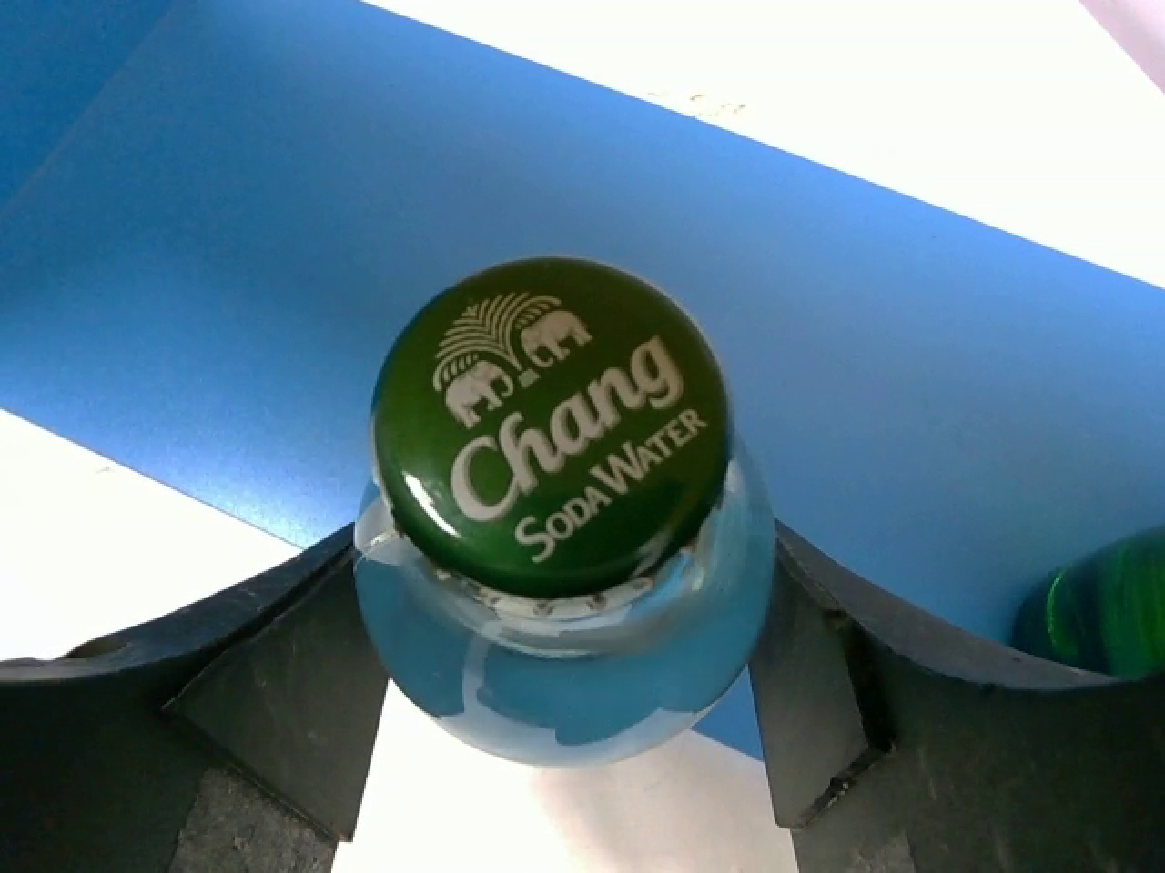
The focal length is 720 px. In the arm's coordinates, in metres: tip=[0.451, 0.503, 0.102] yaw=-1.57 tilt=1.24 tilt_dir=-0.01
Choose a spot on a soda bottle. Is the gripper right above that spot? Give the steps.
Soda bottle: at (547, 437)
Going straight down, the gripper lands at: (572, 521)
Offset right in the picture ≈ -0.001 m
Offset up in the picture ≈ -0.006 m (measured in the arm's xy plane; from this camera angle, the point appears above the landing spot)
Picture right, in the arm's axes = (cos(yaw), sin(yaw)) = (cos(-1.57), sin(-1.57)) = (0.001, -1.000)
Picture up, in the arm's axes = (-sin(yaw), cos(yaw)) = (1.000, 0.001)
Move = offset right × picture right + offset up × picture up = -0.001 × (0.001, -1.000) + (-0.006) × (1.000, 0.001) = (-0.006, 0.001) m
New position = tip + move = (0.451, 0.503) + (-0.006, 0.001) = (0.445, 0.504) m
Distance to move = √((-0.006)² + 0.001²) = 0.006 m
Lined up (within 0.02 m)? 0.006 < 0.02, so yes
